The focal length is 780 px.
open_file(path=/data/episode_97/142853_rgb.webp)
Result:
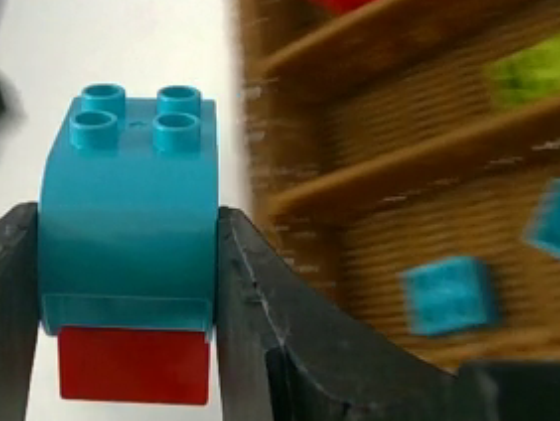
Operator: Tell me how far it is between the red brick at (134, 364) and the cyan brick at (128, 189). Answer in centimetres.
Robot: Approximately 3.7 centimeters.
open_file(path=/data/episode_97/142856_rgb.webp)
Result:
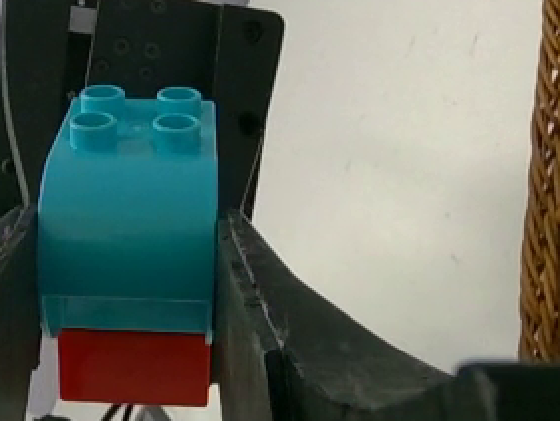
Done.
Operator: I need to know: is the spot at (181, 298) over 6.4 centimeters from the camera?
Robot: Yes
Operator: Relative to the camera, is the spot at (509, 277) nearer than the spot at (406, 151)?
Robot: Yes
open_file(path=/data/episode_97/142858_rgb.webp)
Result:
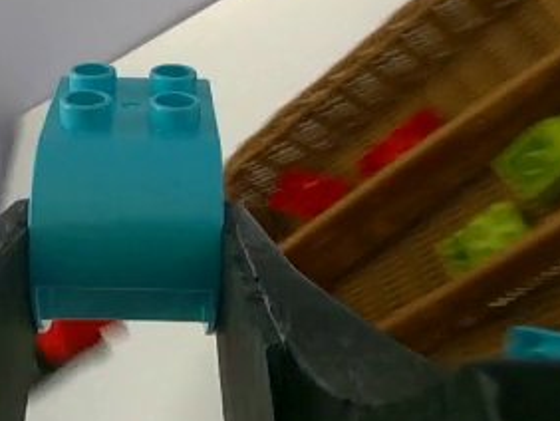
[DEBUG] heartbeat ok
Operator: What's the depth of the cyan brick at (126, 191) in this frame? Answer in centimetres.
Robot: It's roughly 12.9 centimeters from the lens.
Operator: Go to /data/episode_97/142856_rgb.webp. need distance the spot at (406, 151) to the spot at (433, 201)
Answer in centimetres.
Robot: It comes to 5.3 centimeters.
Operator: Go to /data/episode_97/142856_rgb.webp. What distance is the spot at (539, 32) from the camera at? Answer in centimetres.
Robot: About 51.0 centimeters from the camera.
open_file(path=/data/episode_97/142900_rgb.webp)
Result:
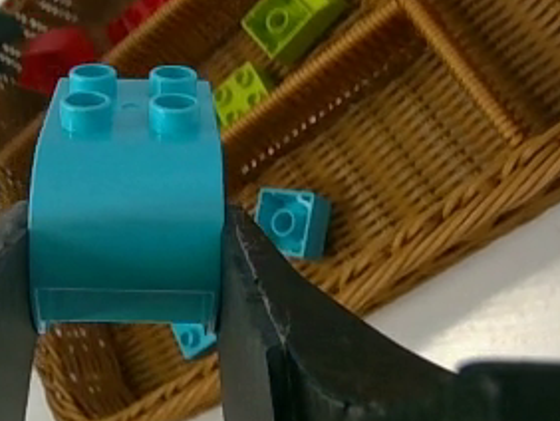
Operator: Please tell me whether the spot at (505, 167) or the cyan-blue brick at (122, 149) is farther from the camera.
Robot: The spot at (505, 167) is farther.
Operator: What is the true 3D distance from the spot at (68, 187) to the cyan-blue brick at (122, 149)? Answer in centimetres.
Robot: Estimated: 1.3 centimeters.
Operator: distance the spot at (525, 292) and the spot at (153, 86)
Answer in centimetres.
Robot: Straight line: 26.5 centimeters.
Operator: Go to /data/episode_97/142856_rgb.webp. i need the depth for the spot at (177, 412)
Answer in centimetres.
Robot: That's 72.2 centimeters.
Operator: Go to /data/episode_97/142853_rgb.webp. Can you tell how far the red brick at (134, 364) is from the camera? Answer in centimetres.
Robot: It's about 15.6 centimeters away.
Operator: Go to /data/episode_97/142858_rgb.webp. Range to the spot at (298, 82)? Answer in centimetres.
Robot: It's about 65.4 centimeters away.
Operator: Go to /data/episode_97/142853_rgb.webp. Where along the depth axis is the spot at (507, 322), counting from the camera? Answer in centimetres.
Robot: It's 39.0 centimeters away.
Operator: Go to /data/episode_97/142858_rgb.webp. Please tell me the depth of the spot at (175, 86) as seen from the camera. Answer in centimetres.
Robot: Around 14.9 centimeters.
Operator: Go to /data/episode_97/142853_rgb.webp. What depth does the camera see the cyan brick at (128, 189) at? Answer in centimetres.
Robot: That's 14.1 centimeters.
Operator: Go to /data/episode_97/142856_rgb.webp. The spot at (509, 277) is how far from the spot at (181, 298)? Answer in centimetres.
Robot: It's about 36.2 centimeters.
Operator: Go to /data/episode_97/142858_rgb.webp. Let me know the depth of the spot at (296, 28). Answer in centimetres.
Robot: Roughly 67.7 centimeters.
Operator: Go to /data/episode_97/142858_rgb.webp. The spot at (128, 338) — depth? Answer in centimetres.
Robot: Approximately 71.0 centimeters.
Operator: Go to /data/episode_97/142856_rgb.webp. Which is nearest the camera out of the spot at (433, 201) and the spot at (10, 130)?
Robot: The spot at (10, 130) sits closer.
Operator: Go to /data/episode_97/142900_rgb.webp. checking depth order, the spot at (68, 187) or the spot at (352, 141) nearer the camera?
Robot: The spot at (68, 187), by the look of it.
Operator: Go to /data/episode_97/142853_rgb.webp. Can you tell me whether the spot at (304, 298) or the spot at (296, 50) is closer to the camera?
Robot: The spot at (304, 298).
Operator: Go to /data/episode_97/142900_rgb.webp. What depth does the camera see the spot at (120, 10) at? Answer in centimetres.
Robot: The camera is 50.8 centimeters from the spot at (120, 10).
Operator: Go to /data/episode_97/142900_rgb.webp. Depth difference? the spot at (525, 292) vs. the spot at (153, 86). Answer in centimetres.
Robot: 22.3 centimeters.
